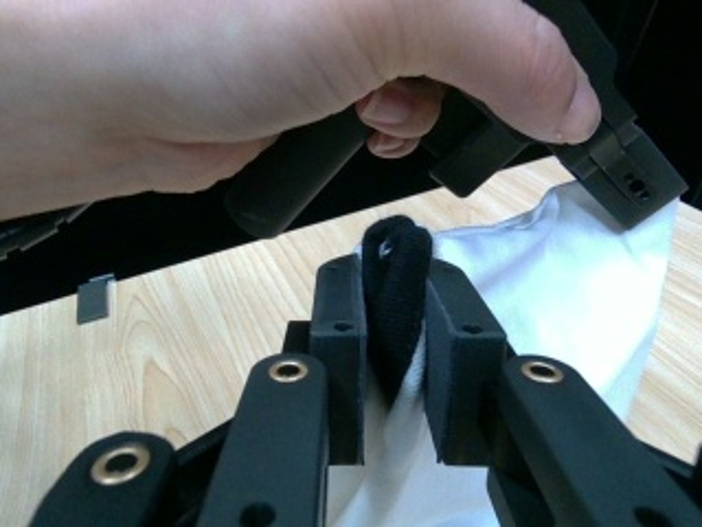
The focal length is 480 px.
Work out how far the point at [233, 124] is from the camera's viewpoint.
75 millimeters
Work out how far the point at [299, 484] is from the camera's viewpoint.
62 millimeters
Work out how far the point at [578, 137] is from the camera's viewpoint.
94 millimeters
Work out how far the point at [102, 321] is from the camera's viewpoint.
344 millimeters
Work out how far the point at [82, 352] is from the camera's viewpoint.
320 millimeters
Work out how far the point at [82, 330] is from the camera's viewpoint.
338 millimeters
